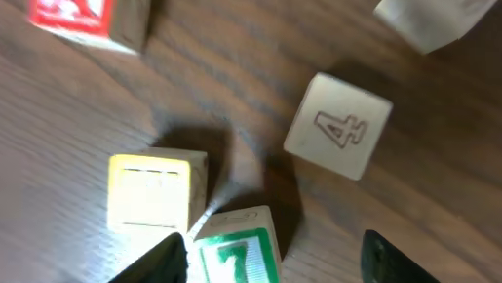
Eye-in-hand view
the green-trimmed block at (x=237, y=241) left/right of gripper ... left
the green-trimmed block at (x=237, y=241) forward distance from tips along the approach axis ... 0.02 meters
